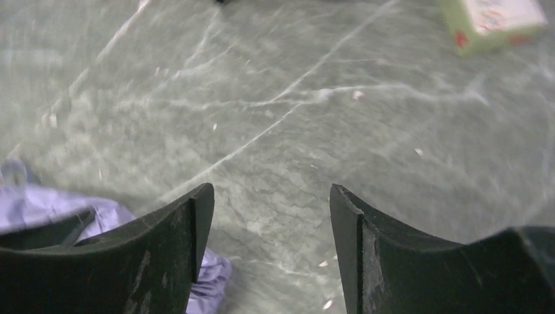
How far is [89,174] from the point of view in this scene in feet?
0.917

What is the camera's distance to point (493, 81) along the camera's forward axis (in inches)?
10.34

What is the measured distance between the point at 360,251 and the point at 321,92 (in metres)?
0.208

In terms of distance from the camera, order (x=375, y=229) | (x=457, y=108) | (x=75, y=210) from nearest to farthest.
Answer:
(x=375, y=229)
(x=75, y=210)
(x=457, y=108)

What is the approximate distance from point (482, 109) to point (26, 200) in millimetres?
404

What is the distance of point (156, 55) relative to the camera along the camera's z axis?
305mm

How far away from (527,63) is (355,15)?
16.8cm

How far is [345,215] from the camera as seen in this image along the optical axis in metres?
0.111

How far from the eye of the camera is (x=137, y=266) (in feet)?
0.239

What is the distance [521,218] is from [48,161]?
444mm

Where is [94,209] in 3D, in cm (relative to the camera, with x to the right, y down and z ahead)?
(-15.4, 4.4, 23.0)

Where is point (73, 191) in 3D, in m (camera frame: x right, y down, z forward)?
(-0.206, 0.035, 0.277)

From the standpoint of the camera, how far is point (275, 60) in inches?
11.40

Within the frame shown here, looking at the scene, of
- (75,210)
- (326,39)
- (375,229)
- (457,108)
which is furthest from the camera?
(326,39)

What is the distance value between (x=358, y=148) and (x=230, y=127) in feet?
0.405

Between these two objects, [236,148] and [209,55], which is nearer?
[236,148]

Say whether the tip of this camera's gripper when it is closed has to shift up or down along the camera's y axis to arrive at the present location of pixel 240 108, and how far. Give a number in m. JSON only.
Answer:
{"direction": "up", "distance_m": 0.065}

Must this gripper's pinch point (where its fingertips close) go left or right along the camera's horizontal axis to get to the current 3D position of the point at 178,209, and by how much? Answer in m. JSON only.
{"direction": "left", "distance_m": 0.033}

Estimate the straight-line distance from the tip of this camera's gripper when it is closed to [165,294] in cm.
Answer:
7.2

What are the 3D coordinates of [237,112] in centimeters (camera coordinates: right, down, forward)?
(-4.5, -4.2, 28.0)

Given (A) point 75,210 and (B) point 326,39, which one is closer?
(A) point 75,210

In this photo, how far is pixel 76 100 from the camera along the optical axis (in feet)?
0.990

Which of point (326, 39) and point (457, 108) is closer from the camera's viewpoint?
point (457, 108)

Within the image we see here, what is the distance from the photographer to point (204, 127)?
0.280 m

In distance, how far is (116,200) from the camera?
0.270 metres

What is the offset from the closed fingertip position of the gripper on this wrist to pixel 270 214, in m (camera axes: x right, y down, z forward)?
(-0.005, 0.034, 0.104)

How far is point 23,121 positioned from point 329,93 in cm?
32.6
